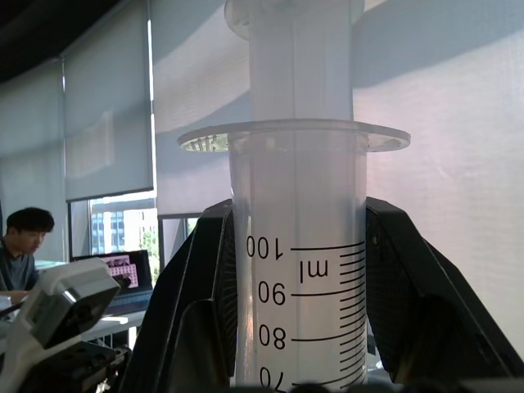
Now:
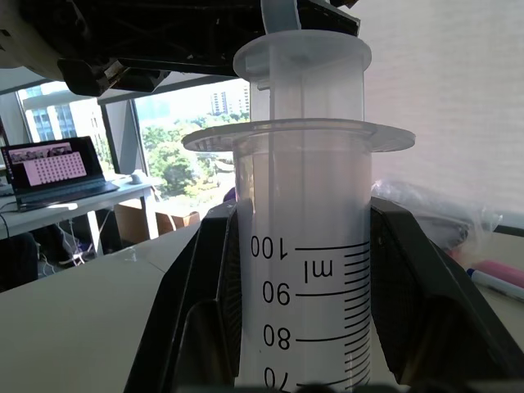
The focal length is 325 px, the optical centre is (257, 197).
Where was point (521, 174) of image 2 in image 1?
out of view
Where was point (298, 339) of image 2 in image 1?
moved
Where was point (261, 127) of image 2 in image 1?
moved
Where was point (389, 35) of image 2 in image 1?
[419, 197]
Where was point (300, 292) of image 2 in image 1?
moved
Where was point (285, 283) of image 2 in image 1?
moved
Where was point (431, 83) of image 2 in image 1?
[463, 243]
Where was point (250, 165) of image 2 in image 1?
moved
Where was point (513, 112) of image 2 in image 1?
out of view
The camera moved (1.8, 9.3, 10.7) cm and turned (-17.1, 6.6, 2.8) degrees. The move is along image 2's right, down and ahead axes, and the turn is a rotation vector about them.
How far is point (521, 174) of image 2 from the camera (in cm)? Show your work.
In image 1: out of view, so can't triangulate
Depth by eye ≈ 61.4 cm
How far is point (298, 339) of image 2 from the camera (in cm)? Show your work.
In image 1: it moved, so can't triangulate
Depth by eye ≈ 7.8 cm
